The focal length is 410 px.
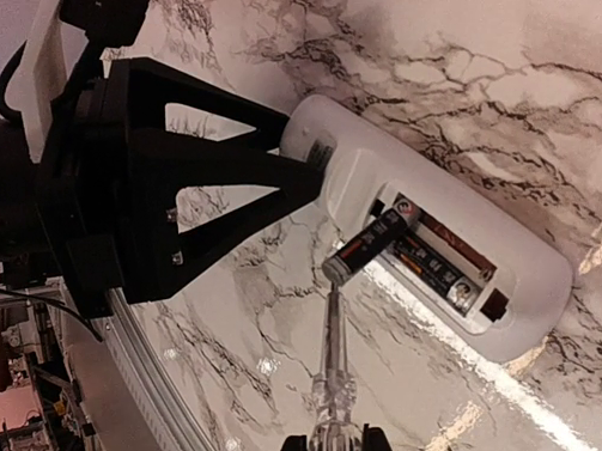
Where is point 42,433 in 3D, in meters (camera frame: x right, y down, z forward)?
(-1.951, 1.516, 2.390)

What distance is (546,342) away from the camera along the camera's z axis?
4.89 inches

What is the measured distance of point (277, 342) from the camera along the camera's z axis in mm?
236

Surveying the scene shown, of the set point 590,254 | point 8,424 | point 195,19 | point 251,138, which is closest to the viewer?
point 590,254

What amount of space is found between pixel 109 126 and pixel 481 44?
5.28 inches

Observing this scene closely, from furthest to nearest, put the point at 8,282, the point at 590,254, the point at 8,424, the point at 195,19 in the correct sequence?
the point at 8,424
the point at 8,282
the point at 195,19
the point at 590,254

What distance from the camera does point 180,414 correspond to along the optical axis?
0.358 metres

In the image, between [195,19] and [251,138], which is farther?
[195,19]

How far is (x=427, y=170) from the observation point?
0.142m

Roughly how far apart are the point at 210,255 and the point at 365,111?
91 mm

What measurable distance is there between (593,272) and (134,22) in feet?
0.543

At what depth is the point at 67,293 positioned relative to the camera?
0.719 metres

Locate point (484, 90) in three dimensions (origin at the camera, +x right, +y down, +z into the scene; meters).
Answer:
(0.066, -0.050, 0.136)

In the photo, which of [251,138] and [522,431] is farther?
[251,138]

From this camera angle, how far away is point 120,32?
10.9 cm

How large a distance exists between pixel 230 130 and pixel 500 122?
0.555 ft

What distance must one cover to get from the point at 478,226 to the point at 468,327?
0.034m

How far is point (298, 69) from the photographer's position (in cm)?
20.5

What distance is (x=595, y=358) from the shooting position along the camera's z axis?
11.0 centimetres

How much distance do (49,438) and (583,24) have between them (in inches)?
135.06

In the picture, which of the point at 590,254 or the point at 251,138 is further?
the point at 251,138

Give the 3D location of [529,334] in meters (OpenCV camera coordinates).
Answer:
(0.073, 0.035, 0.115)

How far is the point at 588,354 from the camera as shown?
0.112 metres
